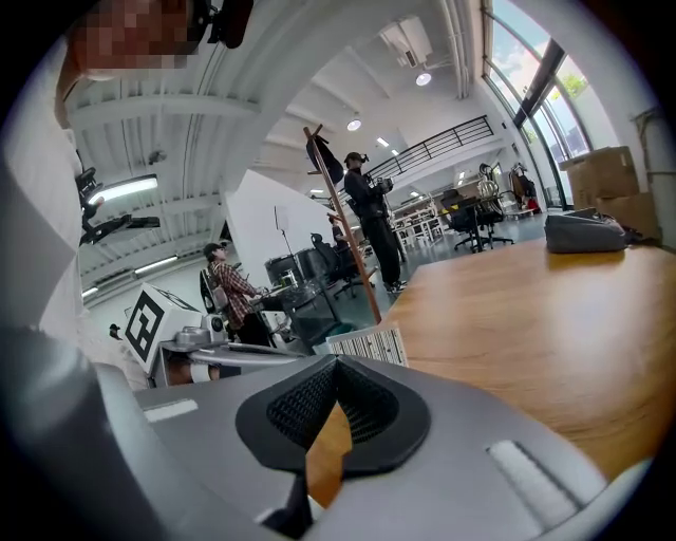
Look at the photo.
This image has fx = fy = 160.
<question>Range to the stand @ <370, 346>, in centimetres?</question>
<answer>17.7cm</answer>
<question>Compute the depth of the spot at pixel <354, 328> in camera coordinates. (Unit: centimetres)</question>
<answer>151.0cm</answer>
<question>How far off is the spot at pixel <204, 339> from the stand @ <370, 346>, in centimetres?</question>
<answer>18.5cm</answer>
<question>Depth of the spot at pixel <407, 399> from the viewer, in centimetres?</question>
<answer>5.1cm</answer>
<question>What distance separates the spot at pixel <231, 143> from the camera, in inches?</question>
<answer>60.8in</answer>
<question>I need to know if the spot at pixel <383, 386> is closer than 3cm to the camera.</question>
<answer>No</answer>
